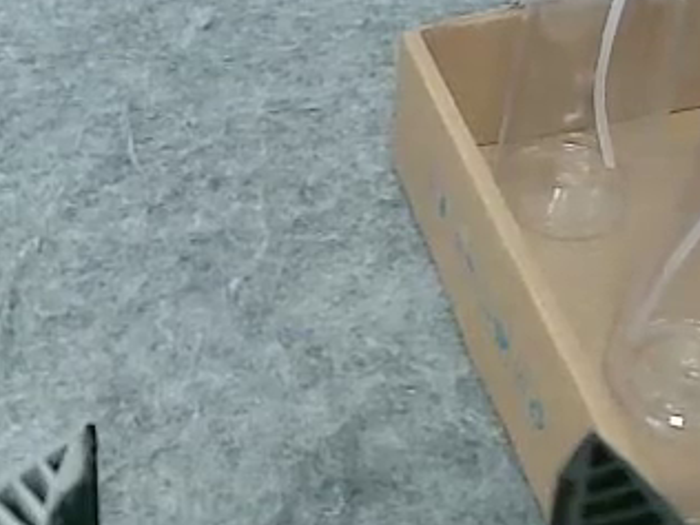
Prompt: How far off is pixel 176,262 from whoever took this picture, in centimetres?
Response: 30.7 cm

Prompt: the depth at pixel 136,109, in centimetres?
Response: 36.0 cm

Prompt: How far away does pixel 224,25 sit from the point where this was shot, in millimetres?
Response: 395 mm

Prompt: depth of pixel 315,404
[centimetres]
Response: 27.1 cm

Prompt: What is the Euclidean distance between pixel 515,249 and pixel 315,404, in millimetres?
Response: 71 mm

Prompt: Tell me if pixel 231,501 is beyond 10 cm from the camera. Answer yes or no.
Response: Yes

